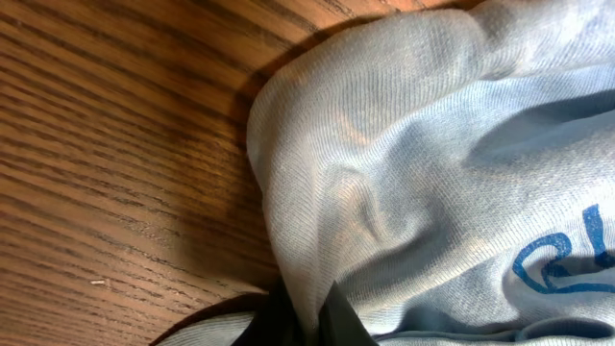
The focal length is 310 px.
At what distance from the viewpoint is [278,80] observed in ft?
0.241

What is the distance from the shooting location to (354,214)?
8.9cm

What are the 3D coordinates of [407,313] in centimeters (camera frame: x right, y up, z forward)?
(3.3, -4.7, 10.4)

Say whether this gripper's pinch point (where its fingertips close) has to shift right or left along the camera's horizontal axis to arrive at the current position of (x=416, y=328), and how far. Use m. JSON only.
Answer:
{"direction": "right", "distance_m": 0.038}

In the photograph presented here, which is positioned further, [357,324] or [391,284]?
[391,284]

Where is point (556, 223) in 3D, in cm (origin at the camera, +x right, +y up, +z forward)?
(7.6, -1.5, 9.5)

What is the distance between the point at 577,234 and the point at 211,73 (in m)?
0.121

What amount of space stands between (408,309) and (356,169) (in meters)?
0.054

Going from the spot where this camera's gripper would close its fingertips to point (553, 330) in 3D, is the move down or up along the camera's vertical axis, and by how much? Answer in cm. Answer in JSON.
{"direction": "down", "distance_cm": 2.2}

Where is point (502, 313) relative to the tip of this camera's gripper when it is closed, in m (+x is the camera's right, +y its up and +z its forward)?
(0.068, -0.014, 0.011)

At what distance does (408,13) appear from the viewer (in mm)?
74

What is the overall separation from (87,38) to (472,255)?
0.114 meters

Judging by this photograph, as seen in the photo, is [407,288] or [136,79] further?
[407,288]

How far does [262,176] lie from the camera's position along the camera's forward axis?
0.259ft

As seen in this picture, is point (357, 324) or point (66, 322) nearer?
point (357, 324)

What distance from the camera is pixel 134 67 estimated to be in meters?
0.071

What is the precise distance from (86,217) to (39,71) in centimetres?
3.6

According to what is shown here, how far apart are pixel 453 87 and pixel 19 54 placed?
10.0cm

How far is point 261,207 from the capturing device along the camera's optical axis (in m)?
0.087

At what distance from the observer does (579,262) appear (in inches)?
4.08

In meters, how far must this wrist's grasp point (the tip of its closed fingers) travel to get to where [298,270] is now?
0.018

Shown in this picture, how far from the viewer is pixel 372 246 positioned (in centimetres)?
9.3

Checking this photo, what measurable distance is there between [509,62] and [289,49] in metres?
0.055

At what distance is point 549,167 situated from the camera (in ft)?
0.286

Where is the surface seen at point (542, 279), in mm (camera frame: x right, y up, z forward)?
(80, -36, 105)
